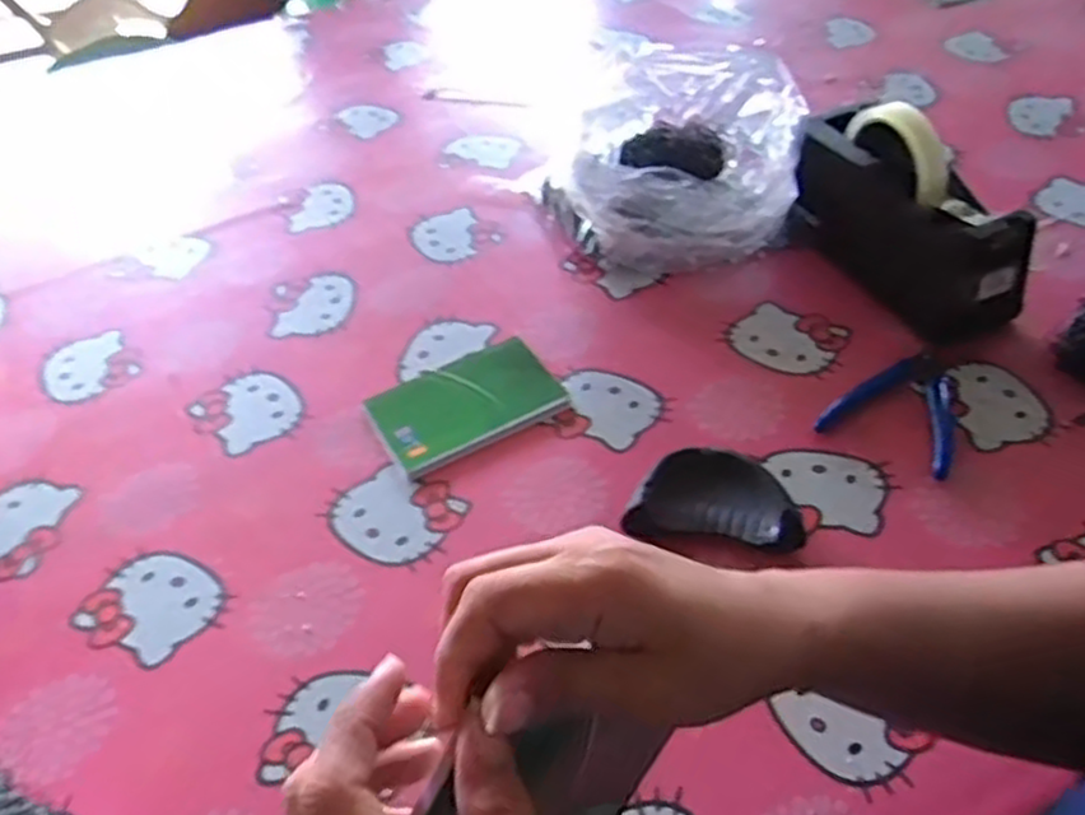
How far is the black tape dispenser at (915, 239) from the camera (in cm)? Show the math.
Edge pixels: (807, 122), (1018, 316)
Physical span ≈ 21.6 cm
Span in pixels = sqrt((1018 - 807)^2 + (316 - 122)^2) = 287 px
Focal length ≈ 900 px
Depth = focal length * physical span / span in pixels = 900 * 21.6 / 287 = 67.7 cm
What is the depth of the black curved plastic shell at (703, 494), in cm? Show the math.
Edge pixels: (621, 518), (806, 538)
Physical span ≈ 11.6 cm
Span in pixels = sqrt((806 - 621)^2 + (538 - 518)^2) = 186 px
Depth = focal length * physical span / span in pixels = 900 * 11.6 / 186 = 56.1 cm
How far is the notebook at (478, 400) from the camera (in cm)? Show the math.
Edge pixels: (382, 443), (545, 368)
Physical span ≈ 13.0 cm
Span in pixels = sqrt((545 - 382)^2 + (443 - 368)^2) = 179 px
Depth = focal length * physical span / span in pixels = 900 * 13.0 / 179 = 65.4 cm
